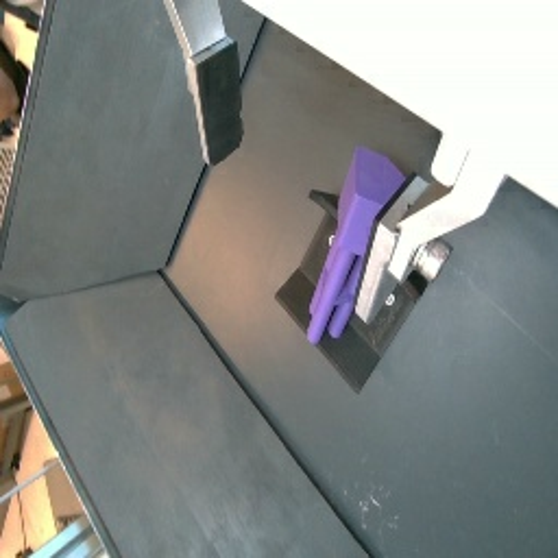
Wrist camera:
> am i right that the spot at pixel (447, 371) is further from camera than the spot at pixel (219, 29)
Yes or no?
yes
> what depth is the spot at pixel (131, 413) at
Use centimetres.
44.0 centimeters
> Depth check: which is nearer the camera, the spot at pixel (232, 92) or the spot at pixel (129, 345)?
the spot at pixel (232, 92)
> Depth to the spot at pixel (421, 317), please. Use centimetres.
34.8 centimeters
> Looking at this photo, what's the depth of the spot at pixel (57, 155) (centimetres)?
42.5 centimeters
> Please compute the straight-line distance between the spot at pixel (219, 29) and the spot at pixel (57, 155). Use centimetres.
38.6 centimeters
